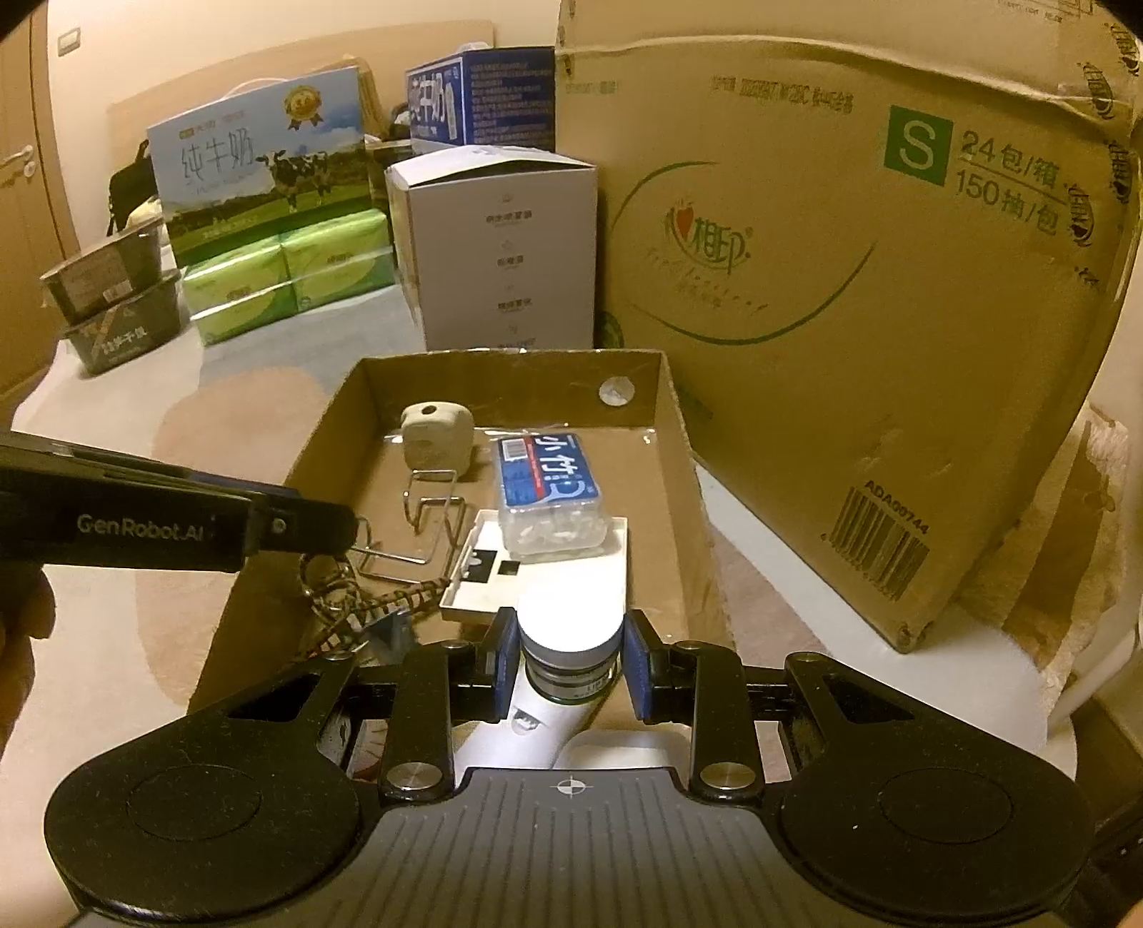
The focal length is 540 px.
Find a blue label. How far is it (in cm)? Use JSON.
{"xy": [541, 468], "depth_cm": 29.5}
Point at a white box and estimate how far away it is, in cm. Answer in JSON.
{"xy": [493, 230], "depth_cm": 32.1}
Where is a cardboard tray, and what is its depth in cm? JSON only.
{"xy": [636, 442], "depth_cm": 37.1}
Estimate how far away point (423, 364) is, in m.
0.347
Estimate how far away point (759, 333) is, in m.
0.264
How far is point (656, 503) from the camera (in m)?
0.330
